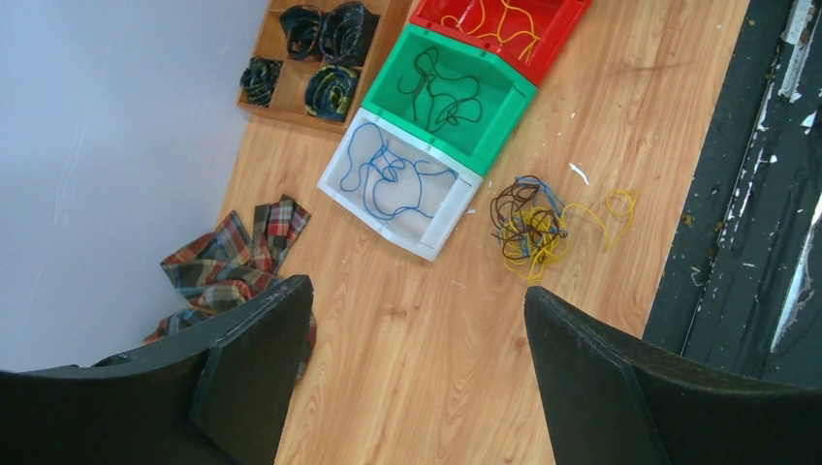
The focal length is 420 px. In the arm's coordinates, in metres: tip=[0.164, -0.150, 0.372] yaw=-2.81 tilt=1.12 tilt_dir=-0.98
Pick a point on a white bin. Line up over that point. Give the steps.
White bin: at (397, 183)
Spot straight below the gripper: (576, 308)
Offset right in the image ≈ -0.227 m
Offset up in the image ≈ 0.170 m
Image right, in the arm's axes = (cos(yaw), sin(yaw)) = (cos(-2.81), sin(-2.81)) = (-0.946, -0.326)
Image up, in the arm's axes = (-sin(yaw), cos(yaw)) = (0.326, -0.946)
Move = offset right × image right + offset up × image up = -0.227 × (-0.946, -0.326) + 0.170 × (0.326, -0.946) = (0.270, -0.087) m
Target = tip + move = (0.164, -0.150) + (0.270, -0.087) = (0.434, -0.237) m
Length of the move = √(0.270² + (-0.087)²) = 0.284 m
Lined up already (within 0.02 m)? 0.284 ≥ 0.02, so no
